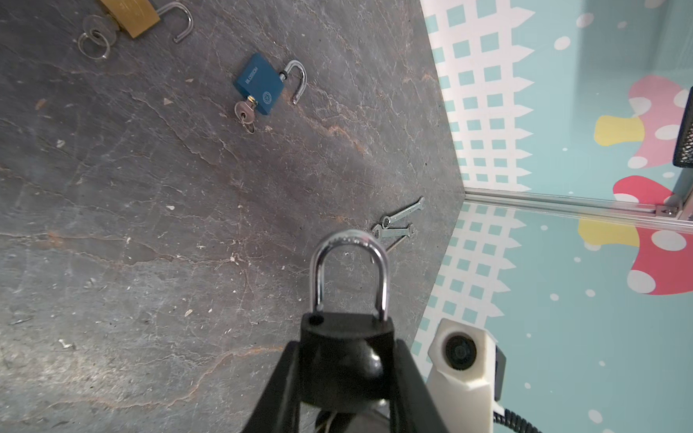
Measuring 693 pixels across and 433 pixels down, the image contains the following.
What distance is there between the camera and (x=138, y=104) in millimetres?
182

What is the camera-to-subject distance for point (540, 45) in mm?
456

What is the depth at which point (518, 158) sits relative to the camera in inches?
25.93

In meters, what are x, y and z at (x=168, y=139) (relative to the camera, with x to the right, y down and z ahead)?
(-0.139, -0.056, 0.199)

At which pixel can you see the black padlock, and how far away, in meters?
(345,334), 0.086 meters

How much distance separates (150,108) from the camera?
18.7 centimetres

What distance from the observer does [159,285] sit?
0.210 metres

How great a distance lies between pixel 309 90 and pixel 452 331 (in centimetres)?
26.3

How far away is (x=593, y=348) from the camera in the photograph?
1.744 feet

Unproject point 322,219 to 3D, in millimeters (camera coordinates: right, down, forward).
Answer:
(-32, 4, 341)

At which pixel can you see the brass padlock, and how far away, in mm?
[127, 8], 162 mm

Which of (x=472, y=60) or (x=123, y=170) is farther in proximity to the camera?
(x=472, y=60)

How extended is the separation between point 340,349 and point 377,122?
0.366 meters

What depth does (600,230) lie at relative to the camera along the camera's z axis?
0.633 metres

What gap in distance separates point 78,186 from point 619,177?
2.858ft

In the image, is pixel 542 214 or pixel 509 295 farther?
pixel 542 214

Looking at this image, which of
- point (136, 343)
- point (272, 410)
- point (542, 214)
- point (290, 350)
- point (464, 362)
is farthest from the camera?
point (542, 214)

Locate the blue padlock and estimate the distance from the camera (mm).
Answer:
(259, 85), 234 mm

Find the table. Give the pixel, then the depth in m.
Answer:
(123, 246), 0.188 m

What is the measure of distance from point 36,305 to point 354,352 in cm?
21.0

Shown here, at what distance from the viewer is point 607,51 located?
42.4 centimetres
